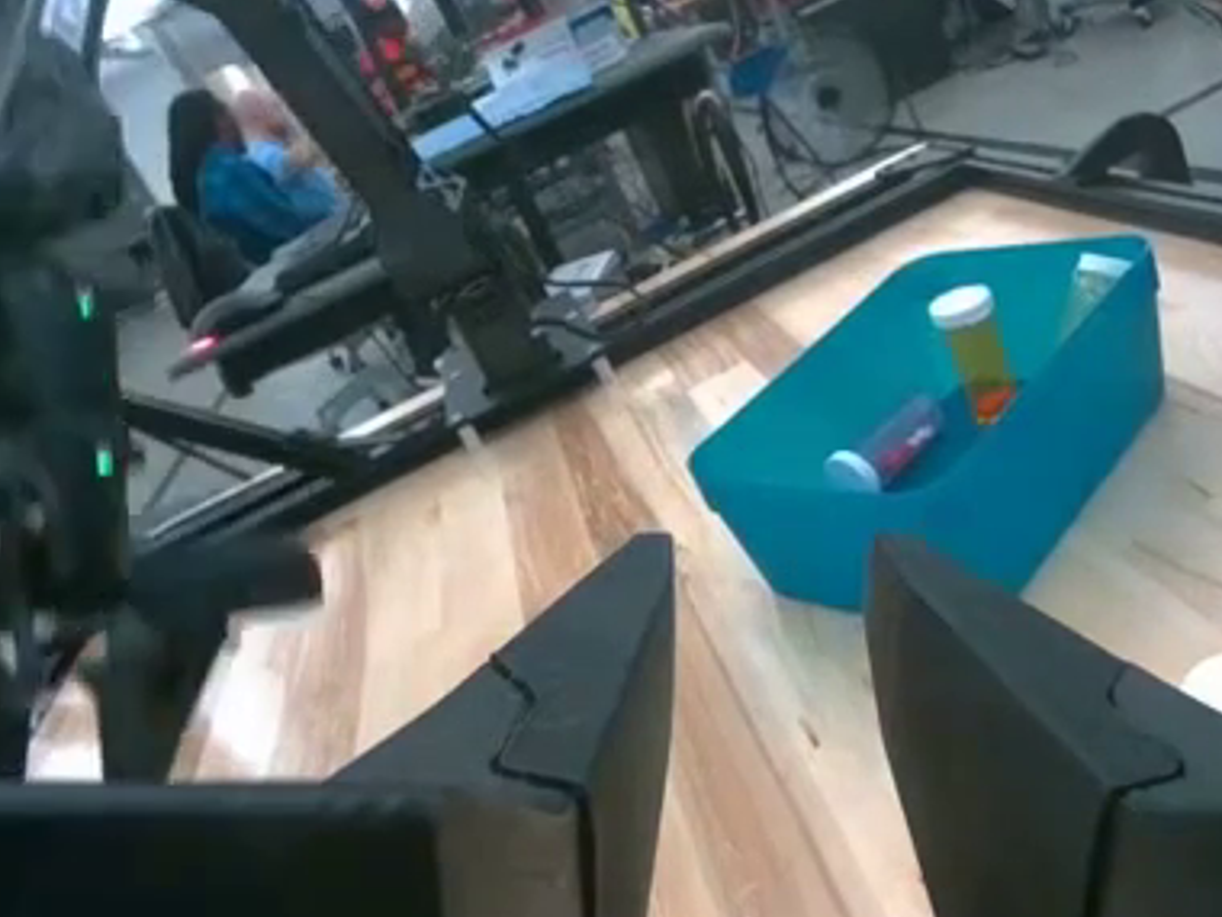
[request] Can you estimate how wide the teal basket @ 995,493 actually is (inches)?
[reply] 7.7
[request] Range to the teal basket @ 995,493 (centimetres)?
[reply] 35.0
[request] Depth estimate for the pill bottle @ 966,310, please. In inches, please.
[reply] 17.0
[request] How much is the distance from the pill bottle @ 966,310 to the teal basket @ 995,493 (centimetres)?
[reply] 10.7
